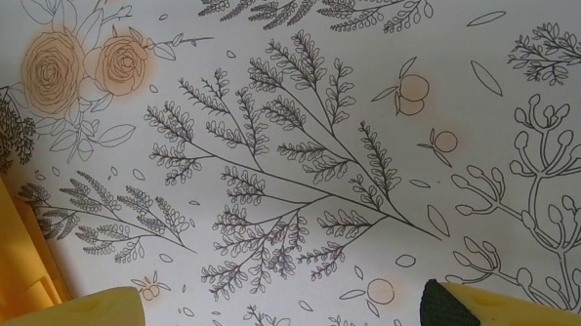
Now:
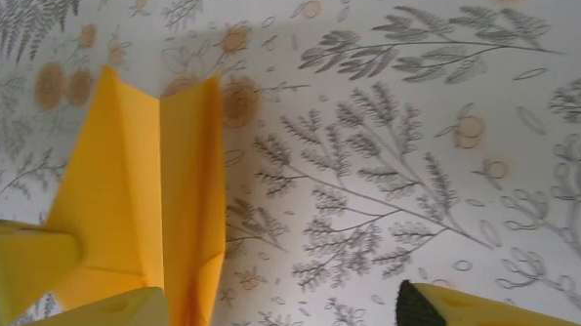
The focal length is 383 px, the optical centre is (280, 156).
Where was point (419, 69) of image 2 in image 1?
[350, 14]
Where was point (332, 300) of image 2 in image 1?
[252, 308]
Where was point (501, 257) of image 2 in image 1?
[451, 248]
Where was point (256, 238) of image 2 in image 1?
[155, 236]
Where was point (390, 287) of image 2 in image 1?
[320, 290]
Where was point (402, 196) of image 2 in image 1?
[333, 178]
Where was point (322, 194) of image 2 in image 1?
[234, 178]
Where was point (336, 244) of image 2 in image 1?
[254, 240]
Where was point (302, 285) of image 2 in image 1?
[214, 292]
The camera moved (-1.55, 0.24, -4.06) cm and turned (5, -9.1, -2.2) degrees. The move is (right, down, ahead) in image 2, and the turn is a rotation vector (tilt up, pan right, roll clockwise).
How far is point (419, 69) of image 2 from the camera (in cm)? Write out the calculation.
Match in image 1: (350, 14)
Lens distortion: small
Corrected for the turn = (350, 14) rotated by (-5, 9.1, 2.2) degrees = (417, 50)
Disparity in y = 50 - 69 = -19 px
Pixels from centre = 50 - 156 = -106 px
Depth = (focal length * move down - pixels from centre * move ahead) / disparity = (383 * 0.24 - (-106) * (-4.06)) / (-19) = (91.92 - 430.36) / (-19) = -338.44 / (-19) = 17.8 cm
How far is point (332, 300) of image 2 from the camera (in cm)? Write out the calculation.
Match in image 1: (252, 308)
Lens distortion: small
Corrected for the turn = (252, 308) rotated by (-5, 9.1, 2.2) degrees = (306, 348)
Disparity in y = 348 - 300 = 48 px
Pixels from centre = 348 - 156 = 192 px
Depth = (focal length * move down - pixels from centre * move ahead) / disparity = (383 * 0.24 - 192 * (-4.06)) / 48 = (91.92 - (-779.52)) / 48 = 871.44 / 48 = 18.2 cm
